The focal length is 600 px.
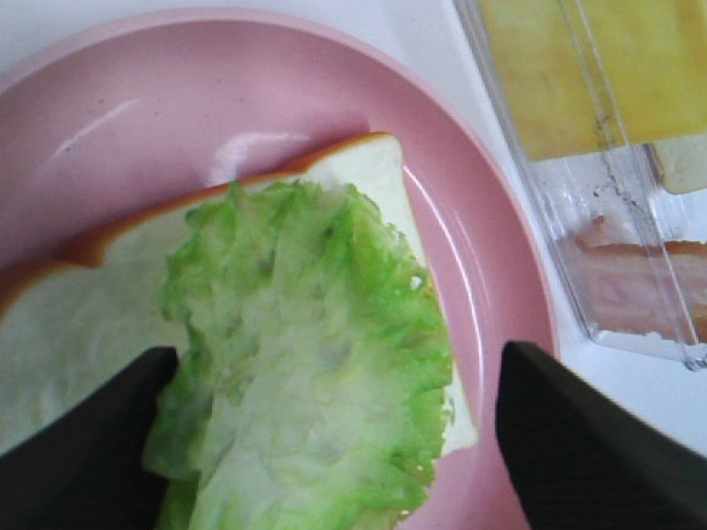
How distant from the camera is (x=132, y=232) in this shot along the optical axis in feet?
0.472

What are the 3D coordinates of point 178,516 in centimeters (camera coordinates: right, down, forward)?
(-3.1, 4.4, 10.8)

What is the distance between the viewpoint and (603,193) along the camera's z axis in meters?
0.241

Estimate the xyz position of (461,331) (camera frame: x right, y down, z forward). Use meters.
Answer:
(0.039, 0.024, 0.219)

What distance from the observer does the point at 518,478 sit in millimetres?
115

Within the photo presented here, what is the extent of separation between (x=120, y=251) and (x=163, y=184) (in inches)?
1.10

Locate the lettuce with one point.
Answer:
(303, 352)

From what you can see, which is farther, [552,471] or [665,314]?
[665,314]

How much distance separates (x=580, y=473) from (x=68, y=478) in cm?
6.9

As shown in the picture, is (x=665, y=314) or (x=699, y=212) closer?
(x=665, y=314)

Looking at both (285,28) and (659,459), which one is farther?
(285,28)

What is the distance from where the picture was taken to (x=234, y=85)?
0.165m

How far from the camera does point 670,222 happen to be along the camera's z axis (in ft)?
1.111

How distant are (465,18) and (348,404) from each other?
0.169 meters

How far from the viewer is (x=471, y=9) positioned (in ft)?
0.793

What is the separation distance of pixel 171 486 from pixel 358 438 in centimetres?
6.4

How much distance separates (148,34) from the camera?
0.135 m

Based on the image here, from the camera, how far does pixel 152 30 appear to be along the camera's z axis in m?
0.135
